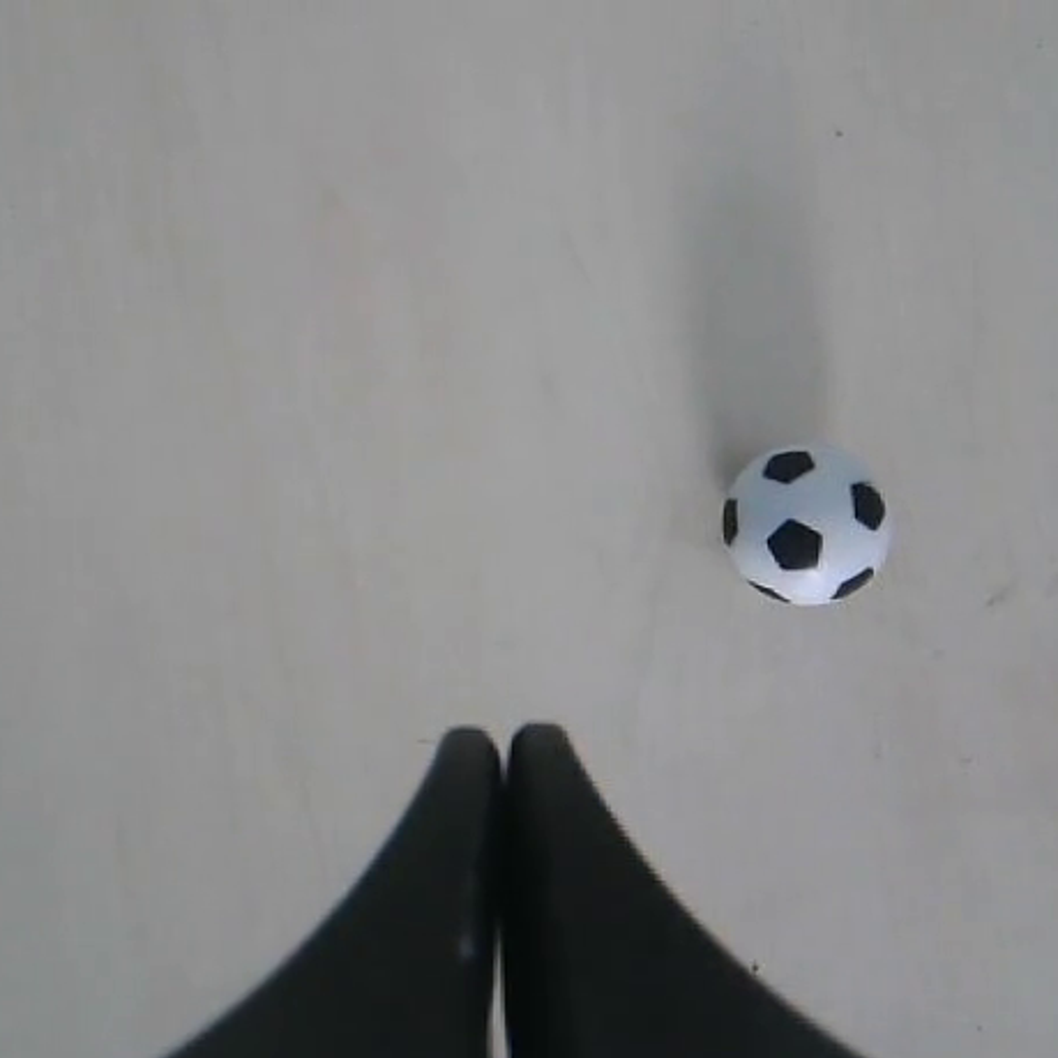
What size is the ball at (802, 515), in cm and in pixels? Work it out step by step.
Actual size: about 3.4 cm
Opposite edges: (778, 449), (834, 601)
Size in pixels = sqrt((834 - 778)^2 + (601 - 449)^2) = 162 px
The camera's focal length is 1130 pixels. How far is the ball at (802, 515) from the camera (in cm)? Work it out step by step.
Depth = focal length * actual size / size in pixels = 1130 * 3.4 / 162 = 23.7 cm
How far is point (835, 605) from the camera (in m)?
0.272
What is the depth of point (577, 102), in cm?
26.4
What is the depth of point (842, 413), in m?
0.274
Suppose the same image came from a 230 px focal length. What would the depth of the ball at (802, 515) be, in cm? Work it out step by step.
Depth = focal length * actual size / size in pixels = 230 * 3.4 / 162 = 4.8 cm
